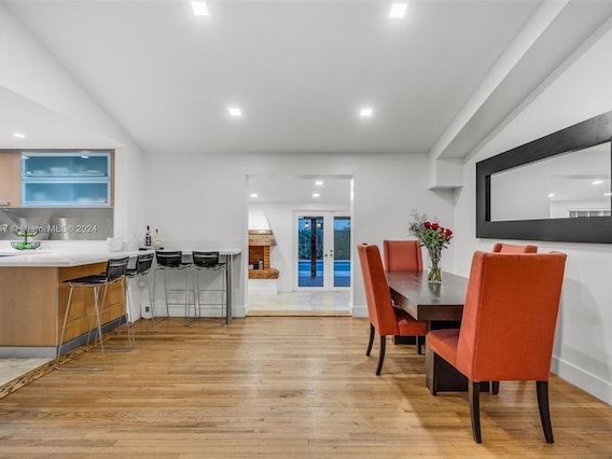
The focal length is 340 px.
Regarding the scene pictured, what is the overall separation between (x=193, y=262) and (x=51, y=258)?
62.8 inches

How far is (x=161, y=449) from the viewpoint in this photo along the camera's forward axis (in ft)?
6.20

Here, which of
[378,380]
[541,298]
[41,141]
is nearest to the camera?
[541,298]

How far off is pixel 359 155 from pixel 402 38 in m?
2.25

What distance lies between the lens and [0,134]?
3.94 metres

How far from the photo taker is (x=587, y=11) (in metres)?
2.24

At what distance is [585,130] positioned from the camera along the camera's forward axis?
258 cm

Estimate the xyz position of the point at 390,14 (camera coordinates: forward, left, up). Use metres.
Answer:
(2.66, -0.66, 1.68)

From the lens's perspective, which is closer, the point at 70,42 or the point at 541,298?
the point at 541,298

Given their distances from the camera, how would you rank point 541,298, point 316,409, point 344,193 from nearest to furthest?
point 541,298 → point 316,409 → point 344,193

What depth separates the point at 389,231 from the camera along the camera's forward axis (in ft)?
16.6

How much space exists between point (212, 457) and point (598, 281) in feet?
9.50

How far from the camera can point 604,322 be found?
2489 millimetres

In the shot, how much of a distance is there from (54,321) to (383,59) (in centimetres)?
393

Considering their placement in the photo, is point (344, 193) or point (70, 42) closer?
point (70, 42)

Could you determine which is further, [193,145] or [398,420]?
[193,145]

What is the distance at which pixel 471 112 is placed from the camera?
3.53 m

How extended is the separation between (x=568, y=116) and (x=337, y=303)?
438 cm

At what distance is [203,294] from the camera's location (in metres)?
4.99

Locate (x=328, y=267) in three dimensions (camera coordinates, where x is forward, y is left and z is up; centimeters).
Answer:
(768, -50, -86)

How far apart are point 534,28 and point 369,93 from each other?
4.89 feet

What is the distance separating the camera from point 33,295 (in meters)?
3.20

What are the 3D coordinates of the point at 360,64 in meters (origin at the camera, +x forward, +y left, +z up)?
(3.17, -0.51, 1.54)
